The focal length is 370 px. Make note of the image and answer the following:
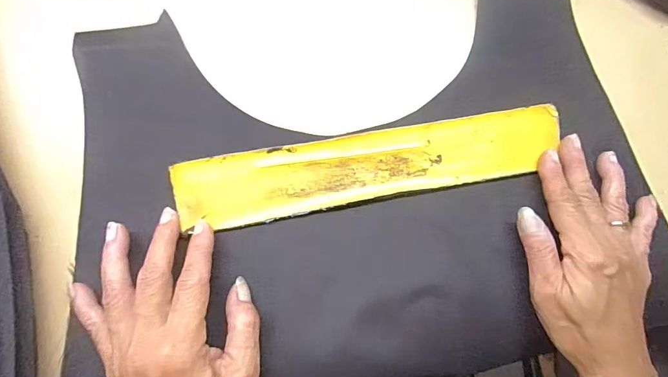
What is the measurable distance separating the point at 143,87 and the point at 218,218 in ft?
0.343

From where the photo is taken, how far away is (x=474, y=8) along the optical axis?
270 mm

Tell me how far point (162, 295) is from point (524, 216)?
23.0 cm

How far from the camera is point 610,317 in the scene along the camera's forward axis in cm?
21.3

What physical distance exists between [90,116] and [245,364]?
184mm

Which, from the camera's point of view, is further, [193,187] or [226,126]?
[226,126]

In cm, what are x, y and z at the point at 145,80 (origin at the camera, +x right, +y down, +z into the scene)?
(-12.8, -7.4, 25.4)

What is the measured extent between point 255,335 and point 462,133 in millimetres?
191

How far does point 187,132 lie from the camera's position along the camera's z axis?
0.887 ft

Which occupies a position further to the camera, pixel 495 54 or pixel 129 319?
pixel 495 54

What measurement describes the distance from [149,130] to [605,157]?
327 millimetres

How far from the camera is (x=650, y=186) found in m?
0.267

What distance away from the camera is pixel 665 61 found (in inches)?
11.02

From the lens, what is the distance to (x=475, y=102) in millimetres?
268

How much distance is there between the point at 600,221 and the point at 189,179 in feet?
0.888

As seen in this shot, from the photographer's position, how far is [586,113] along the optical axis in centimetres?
27.0

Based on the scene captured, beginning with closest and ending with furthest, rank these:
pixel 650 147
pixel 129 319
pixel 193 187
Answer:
pixel 129 319, pixel 193 187, pixel 650 147

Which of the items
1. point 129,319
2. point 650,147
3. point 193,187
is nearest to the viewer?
point 129,319

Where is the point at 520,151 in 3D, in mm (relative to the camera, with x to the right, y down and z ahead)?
(134, -27, 258)

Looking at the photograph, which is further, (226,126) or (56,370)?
(226,126)

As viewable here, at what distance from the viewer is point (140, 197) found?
25.8 centimetres

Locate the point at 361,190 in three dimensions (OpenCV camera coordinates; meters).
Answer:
(0.019, 0.001, 0.247)

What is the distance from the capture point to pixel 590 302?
21.3cm
